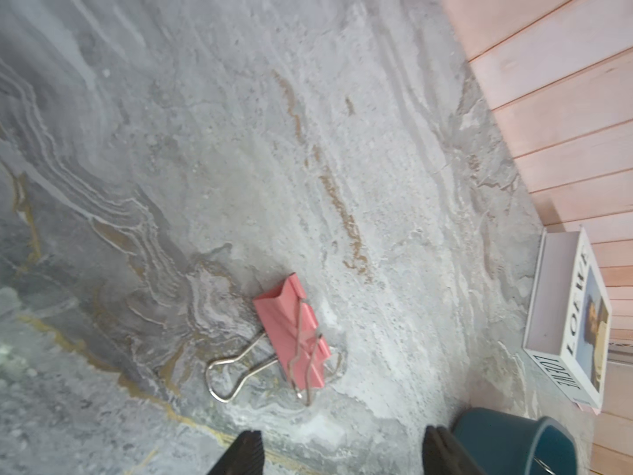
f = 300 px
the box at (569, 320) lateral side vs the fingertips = Right
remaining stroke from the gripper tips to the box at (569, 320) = 23.0 centimetres
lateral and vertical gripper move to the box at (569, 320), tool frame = 27.3 centimetres to the right, 12.3 centimetres down
